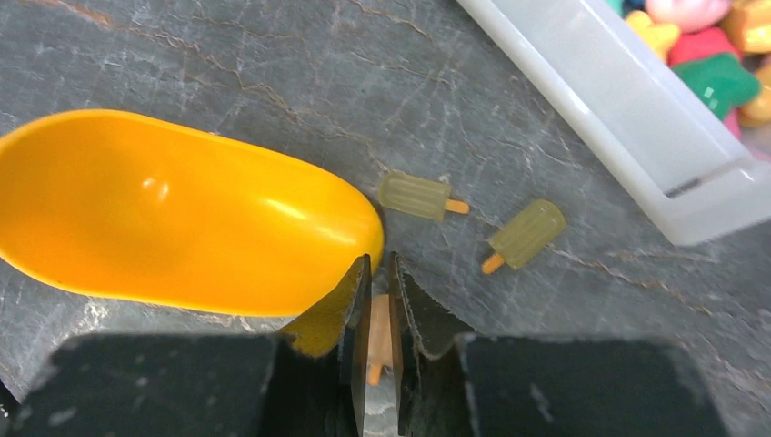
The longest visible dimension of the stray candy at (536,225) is 3.6 cm.
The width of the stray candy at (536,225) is 1.5 cm.
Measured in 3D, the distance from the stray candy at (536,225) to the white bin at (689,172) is 4.9 cm.
